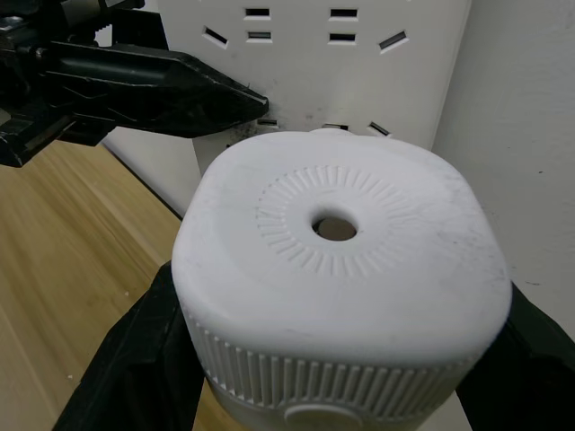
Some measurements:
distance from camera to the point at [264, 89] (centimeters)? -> Around 12.1 centimeters
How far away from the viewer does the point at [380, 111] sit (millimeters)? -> Around 118 millimeters
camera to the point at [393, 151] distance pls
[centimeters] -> Around 7.9 centimeters
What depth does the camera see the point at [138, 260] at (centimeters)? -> Around 37.4 centimeters
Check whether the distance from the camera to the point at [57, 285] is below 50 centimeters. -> Yes
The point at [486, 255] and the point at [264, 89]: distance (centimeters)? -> Around 9.0 centimeters
